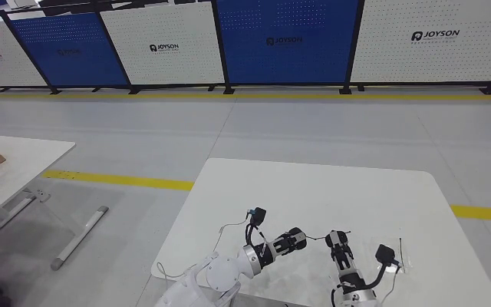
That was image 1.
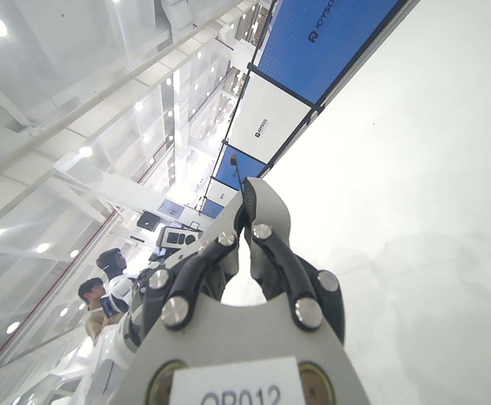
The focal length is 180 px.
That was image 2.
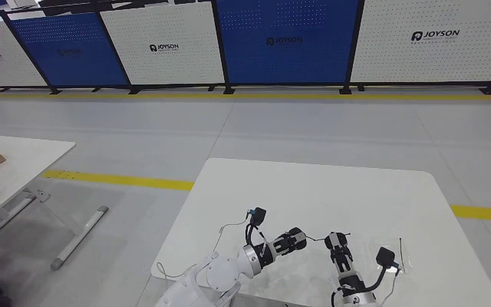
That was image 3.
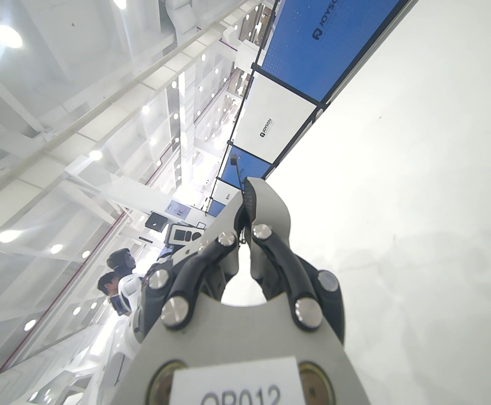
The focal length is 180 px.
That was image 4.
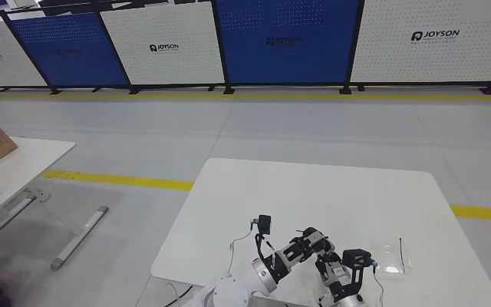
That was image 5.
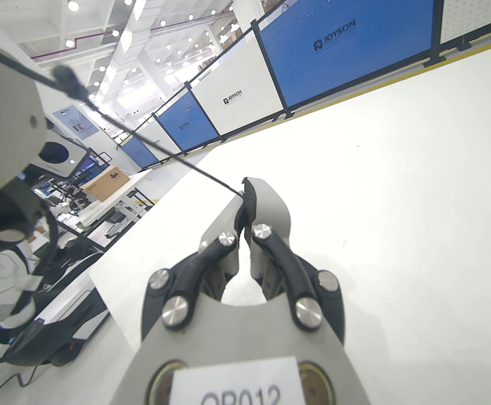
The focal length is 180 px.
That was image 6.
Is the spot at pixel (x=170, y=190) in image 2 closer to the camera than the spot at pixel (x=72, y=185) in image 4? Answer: no
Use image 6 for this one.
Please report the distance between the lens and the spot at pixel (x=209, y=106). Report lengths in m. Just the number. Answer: 2.85
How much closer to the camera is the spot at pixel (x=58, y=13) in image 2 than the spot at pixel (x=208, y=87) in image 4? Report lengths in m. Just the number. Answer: 3.99
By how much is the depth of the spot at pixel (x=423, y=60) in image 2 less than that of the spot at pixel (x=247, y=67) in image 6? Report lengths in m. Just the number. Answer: 2.03
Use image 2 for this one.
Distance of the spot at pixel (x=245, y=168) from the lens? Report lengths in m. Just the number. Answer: 3.60
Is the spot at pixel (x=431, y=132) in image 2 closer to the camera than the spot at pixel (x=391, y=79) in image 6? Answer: yes
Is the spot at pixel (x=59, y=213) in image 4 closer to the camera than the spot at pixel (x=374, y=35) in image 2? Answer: no
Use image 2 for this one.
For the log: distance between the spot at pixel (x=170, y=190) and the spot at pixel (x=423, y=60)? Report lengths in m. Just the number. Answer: 8.66
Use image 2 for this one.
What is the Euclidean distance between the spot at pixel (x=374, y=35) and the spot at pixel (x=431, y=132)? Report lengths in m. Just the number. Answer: 2.39
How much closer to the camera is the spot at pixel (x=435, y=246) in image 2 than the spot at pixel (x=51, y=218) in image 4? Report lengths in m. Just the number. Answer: 5.18
